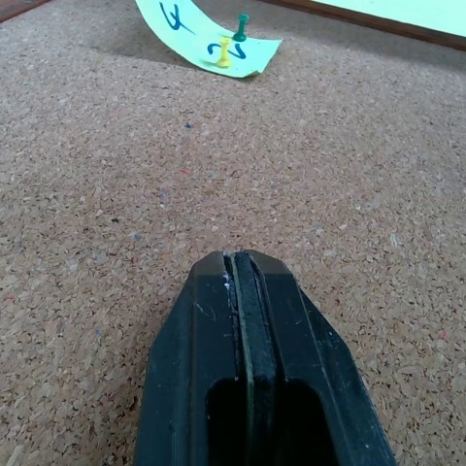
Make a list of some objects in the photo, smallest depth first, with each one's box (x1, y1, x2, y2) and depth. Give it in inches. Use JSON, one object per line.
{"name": "yellow push pin", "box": [216, 36, 232, 68], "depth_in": 7.6}
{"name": "green sticky note", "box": [136, 0, 282, 78], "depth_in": 8.0}
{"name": "green push pin", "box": [233, 14, 250, 42], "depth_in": 8.2}

